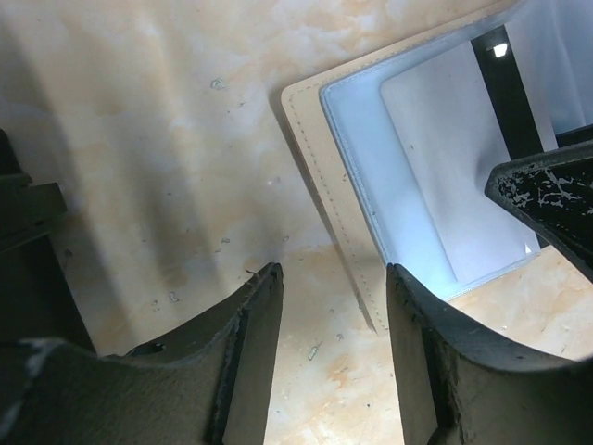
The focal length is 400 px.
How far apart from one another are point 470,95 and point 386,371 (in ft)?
0.384

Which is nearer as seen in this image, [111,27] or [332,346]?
[111,27]

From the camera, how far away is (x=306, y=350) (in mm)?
163

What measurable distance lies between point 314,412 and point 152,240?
0.317 feet

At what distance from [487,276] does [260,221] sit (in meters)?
0.097

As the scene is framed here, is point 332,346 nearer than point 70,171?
No

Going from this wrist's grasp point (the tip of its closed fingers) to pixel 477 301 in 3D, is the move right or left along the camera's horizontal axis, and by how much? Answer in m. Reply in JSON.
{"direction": "right", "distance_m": 0.066}

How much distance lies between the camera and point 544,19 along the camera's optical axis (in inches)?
5.73

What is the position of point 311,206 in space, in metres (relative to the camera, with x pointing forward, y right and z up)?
(0.153, 0.006, 0.006)

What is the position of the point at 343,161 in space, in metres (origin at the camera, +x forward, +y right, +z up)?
(0.151, 0.018, 0.023)

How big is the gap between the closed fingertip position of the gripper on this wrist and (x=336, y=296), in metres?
0.016

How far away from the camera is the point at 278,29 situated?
0.459ft

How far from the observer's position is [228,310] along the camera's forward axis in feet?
0.326

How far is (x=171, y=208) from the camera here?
147mm

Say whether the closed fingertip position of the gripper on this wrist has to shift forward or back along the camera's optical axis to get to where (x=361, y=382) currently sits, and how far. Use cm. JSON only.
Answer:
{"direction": "forward", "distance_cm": 2.1}

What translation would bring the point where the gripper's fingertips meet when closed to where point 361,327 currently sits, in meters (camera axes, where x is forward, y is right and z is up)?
(0.016, 0.014, -0.024)

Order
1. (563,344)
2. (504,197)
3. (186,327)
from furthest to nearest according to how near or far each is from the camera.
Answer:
(563,344), (504,197), (186,327)

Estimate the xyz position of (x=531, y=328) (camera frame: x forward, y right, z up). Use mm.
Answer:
(175, 109, -49)

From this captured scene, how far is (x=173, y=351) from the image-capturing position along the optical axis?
0.072 meters

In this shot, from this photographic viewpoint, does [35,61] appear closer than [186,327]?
No

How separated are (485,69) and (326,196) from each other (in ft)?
0.244

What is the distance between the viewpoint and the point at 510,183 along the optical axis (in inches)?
5.03

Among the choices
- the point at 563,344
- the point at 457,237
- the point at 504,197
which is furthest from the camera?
the point at 563,344

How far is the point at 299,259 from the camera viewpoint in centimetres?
15.6

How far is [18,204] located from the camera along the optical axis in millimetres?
113

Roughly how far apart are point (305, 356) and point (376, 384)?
0.035 m

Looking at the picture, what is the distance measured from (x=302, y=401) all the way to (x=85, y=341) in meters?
0.086
